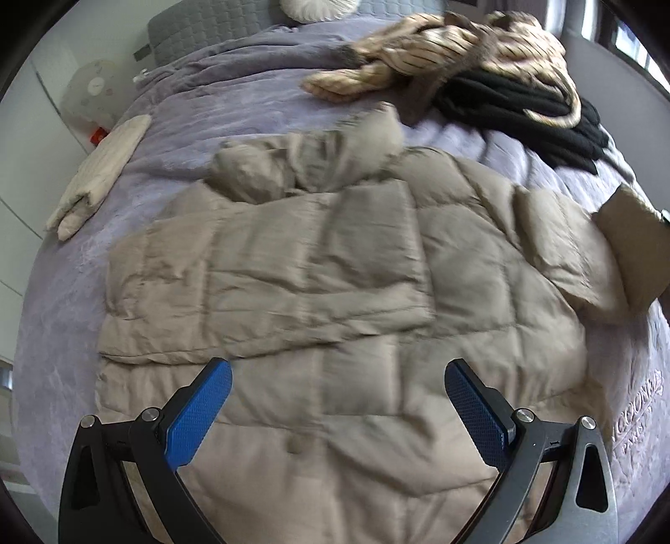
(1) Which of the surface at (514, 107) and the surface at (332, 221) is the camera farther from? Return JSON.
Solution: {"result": "surface at (514, 107)"}
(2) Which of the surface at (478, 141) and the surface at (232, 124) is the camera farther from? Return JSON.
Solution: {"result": "surface at (232, 124)"}
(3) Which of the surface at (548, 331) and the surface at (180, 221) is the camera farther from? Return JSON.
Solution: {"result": "surface at (180, 221)"}
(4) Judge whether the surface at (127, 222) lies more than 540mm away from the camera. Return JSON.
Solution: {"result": false}
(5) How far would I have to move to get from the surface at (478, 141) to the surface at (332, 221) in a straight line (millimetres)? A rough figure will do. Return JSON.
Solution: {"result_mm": 275}
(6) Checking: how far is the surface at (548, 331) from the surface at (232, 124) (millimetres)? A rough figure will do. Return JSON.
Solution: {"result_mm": 567}
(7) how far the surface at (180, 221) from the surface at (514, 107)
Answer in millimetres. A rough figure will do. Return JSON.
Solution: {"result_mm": 494}
